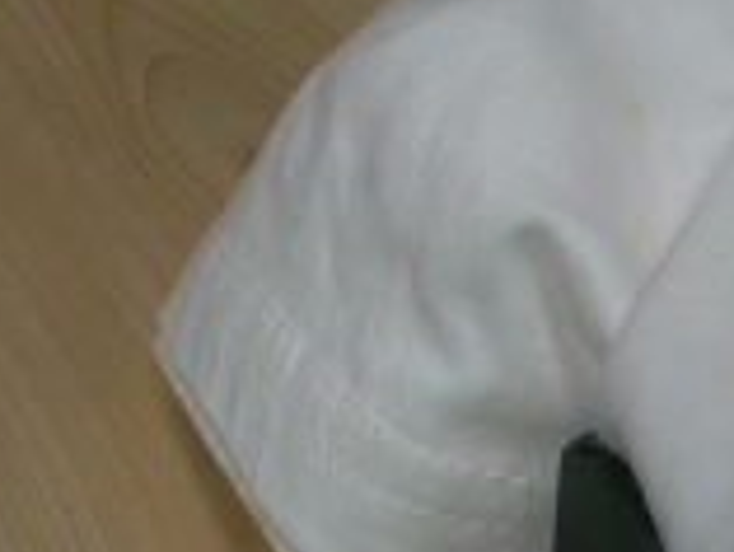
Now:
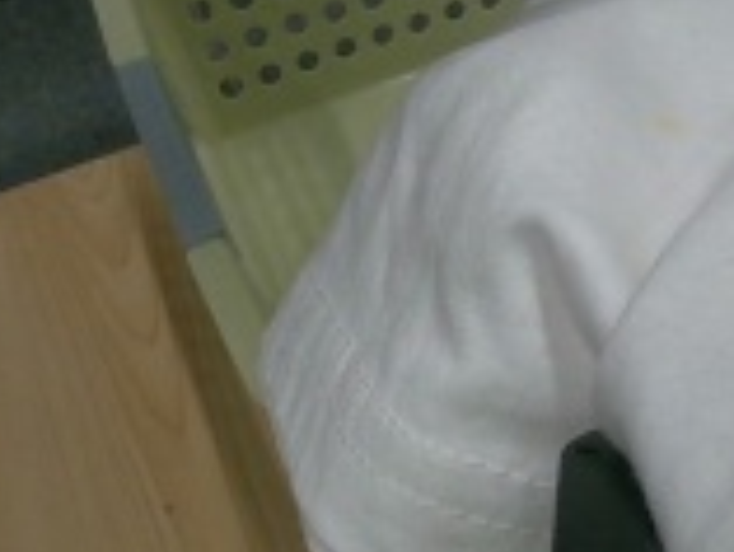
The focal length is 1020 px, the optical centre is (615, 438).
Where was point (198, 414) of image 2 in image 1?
out of view
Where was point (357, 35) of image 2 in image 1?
out of view
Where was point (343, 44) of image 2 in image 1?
out of view
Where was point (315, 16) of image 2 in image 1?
out of view
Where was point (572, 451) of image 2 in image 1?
moved
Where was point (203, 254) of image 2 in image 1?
out of view
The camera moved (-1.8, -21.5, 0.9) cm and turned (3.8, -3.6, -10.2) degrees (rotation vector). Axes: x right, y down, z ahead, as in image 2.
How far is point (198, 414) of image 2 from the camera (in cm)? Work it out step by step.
Match in image 1: out of view, so can't triangulate
Depth by eye: about 32.6 cm
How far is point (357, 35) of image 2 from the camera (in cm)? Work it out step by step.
Match in image 1: out of view, so can't triangulate
Depth by eye: about 38.2 cm
